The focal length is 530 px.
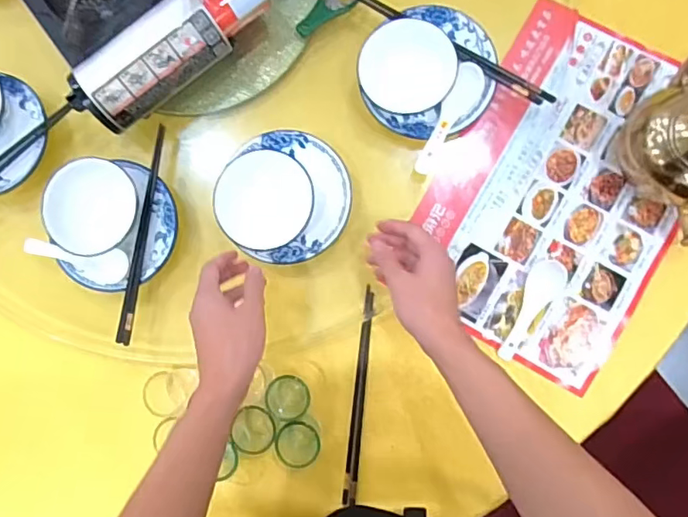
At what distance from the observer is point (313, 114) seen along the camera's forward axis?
0.70 m

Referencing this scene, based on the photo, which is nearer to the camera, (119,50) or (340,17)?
(119,50)

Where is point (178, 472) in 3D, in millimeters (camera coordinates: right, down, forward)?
(-128, 165, 408)

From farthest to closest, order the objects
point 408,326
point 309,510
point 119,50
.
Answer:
point 309,510 > point 119,50 > point 408,326

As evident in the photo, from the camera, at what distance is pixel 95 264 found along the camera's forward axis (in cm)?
65.4

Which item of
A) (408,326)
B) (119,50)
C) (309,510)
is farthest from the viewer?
(309,510)

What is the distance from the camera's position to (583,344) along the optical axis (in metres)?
0.67

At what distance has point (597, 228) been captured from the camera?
0.67m

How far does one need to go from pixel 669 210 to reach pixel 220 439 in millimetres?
583

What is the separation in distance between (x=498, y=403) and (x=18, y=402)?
0.66 meters

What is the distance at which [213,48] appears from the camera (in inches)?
24.18

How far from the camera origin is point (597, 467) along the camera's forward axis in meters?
0.42

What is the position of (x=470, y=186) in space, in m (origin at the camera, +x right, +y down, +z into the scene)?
(0.159, -0.090, 0.675)

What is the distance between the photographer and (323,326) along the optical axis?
2.212 ft

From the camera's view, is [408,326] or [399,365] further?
[399,365]

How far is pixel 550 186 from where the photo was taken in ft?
2.22

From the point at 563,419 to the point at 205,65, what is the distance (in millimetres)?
602

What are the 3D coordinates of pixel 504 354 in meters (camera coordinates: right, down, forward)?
(0.195, 0.116, 0.663)

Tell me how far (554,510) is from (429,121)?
0.43 meters

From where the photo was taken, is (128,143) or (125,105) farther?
(128,143)

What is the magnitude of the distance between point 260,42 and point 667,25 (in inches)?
20.53

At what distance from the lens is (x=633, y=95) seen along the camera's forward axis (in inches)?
26.88

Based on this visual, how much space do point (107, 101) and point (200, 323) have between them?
28.8 centimetres
